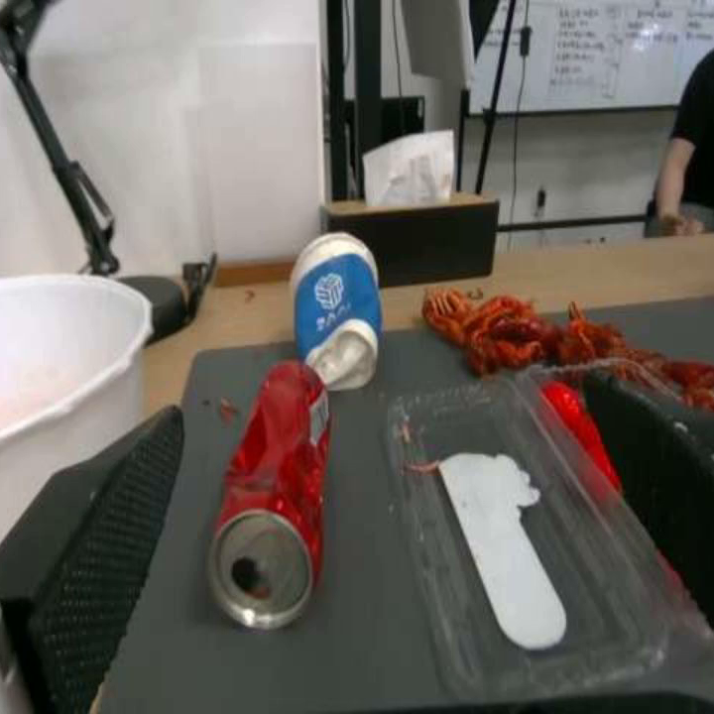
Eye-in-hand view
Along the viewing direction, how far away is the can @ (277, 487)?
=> 9.8 in.
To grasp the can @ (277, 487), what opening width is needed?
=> 2.2 in.
